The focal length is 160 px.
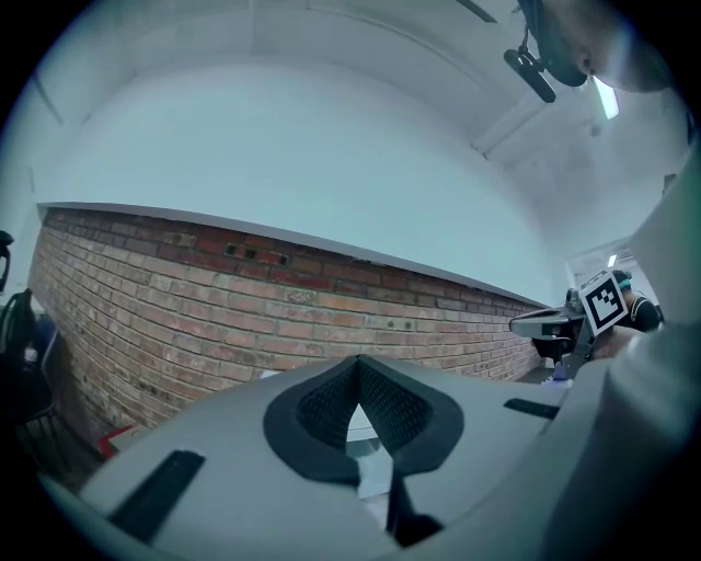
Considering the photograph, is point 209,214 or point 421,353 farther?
point 421,353

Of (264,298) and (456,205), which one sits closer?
(264,298)

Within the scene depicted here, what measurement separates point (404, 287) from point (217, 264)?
29.32 inches

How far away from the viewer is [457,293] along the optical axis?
0.810 meters

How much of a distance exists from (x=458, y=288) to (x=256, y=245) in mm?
985

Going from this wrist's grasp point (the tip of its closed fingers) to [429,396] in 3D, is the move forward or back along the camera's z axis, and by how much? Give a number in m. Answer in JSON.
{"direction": "back", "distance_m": 0.052}

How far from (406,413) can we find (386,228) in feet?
1.825

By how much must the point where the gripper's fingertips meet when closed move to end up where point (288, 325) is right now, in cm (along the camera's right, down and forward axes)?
(-22.6, 11.1, 42.3)

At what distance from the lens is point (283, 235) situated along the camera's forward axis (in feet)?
1.605

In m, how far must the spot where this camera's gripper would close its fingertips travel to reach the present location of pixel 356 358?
0.010

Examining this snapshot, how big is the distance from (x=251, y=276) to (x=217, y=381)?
39.0cm

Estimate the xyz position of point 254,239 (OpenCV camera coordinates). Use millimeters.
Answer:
(-359, -142, 548)

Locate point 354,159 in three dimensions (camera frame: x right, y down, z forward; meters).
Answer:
(0.008, -0.475, 0.579)

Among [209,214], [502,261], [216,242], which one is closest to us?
[209,214]

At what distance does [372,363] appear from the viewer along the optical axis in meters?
0.095

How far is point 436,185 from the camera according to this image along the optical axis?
718 millimetres

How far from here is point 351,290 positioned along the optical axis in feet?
2.060

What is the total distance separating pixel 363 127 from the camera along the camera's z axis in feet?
2.118

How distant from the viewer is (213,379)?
41.0 cm

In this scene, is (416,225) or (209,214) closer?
(209,214)

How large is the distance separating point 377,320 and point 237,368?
0.538 meters

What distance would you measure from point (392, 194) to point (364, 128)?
41.5cm

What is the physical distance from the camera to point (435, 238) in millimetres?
633

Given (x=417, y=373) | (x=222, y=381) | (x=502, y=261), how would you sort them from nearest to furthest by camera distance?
(x=417, y=373) < (x=222, y=381) < (x=502, y=261)

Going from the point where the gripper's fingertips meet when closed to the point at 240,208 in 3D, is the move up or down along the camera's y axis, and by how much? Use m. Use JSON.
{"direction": "up", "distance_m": 0.258}

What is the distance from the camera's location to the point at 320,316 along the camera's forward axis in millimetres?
574

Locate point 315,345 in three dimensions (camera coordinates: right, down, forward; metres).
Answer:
(-0.128, 0.238, 0.548)
